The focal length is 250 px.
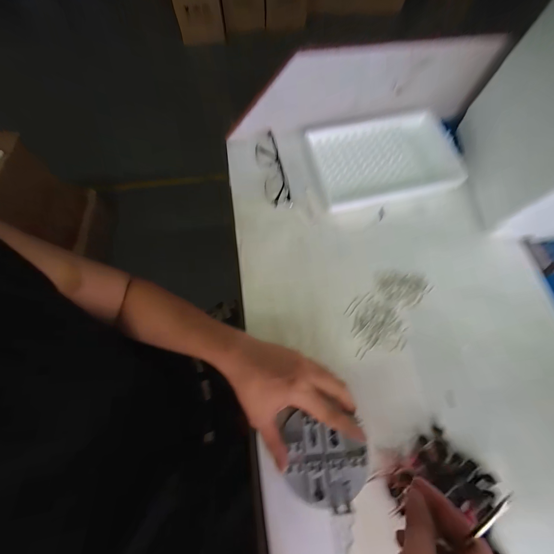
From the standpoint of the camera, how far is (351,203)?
0.404 meters

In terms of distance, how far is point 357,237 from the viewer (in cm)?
39.8

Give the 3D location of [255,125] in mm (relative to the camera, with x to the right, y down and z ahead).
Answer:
(-38, -269, 452)

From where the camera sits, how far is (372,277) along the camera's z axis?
1.241ft

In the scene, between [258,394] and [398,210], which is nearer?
[258,394]

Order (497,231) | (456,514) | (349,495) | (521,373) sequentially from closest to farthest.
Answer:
(456,514) → (349,495) → (521,373) → (497,231)

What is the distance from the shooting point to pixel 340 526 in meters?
0.281

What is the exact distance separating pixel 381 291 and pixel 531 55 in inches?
15.06

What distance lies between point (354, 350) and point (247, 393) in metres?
0.156

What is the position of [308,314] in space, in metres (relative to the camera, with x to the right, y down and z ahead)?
(0.046, 0.055, 0.373)

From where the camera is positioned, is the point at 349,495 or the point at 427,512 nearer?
the point at 427,512

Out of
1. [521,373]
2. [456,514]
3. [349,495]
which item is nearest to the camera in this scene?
[456,514]

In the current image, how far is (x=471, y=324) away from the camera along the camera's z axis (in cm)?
35.1

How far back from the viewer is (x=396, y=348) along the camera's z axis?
350 mm

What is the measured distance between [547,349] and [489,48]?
1.483 ft

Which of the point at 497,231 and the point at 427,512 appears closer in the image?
the point at 427,512

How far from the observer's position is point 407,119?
46.6cm

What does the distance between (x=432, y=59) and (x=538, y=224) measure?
29.5cm

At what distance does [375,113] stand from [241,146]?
0.247 metres

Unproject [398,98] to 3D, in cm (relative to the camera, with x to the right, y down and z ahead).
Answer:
(21.1, -30.9, 44.0)

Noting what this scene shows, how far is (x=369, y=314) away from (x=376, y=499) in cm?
21.1

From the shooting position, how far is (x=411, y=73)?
1.333 feet

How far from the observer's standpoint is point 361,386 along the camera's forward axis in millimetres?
334
